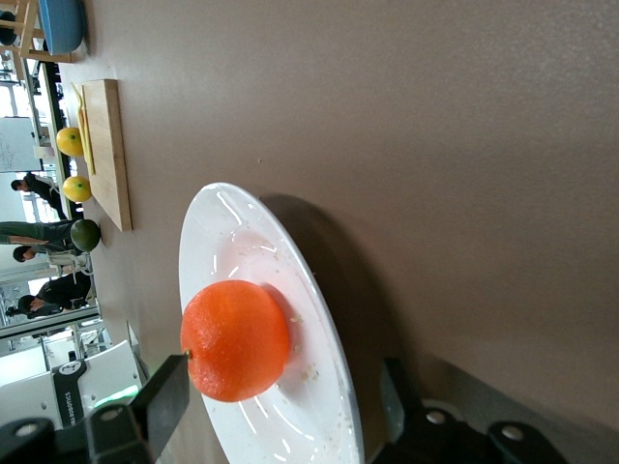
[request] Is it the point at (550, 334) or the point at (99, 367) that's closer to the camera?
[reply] point at (550, 334)
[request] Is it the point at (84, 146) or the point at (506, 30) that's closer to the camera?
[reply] point at (506, 30)
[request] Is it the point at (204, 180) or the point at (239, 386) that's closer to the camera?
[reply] point at (239, 386)
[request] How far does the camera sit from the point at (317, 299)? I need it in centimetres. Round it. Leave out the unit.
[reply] 15
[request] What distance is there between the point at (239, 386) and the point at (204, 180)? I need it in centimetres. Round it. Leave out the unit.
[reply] 19
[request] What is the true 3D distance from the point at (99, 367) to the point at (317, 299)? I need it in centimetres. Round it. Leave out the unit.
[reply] 75
